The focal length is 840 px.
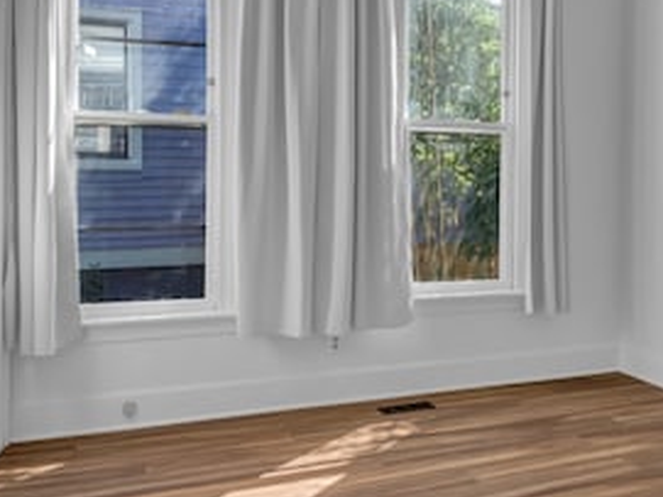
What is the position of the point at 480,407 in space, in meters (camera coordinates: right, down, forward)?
(0.77, 0.81, 4.27)

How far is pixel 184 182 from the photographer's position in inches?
172

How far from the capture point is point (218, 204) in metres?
4.36

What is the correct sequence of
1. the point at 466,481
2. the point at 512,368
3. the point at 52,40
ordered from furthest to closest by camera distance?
the point at 512,368
the point at 52,40
the point at 466,481

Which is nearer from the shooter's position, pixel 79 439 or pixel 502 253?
pixel 79 439

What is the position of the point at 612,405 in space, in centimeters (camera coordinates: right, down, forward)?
(144, 81, 418)

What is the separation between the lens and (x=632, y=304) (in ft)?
15.8

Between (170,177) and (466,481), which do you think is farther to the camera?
(170,177)

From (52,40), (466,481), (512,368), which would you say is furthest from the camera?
(512,368)

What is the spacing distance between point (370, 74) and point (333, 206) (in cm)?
70

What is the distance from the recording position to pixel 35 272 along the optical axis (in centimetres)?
389

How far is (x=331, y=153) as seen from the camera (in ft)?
14.0

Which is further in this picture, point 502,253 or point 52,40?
point 502,253

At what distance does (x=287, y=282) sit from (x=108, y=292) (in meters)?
0.84

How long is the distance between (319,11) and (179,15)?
68 centimetres

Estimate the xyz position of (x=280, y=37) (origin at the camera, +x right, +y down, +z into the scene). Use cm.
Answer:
(-24, -103, 417)

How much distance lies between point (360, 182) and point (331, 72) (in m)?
0.57

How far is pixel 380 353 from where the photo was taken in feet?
14.8

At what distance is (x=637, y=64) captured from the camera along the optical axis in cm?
468

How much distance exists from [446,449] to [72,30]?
252cm

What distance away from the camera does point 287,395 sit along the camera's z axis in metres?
4.37

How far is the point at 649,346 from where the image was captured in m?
4.65

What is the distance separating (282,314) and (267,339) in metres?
0.18
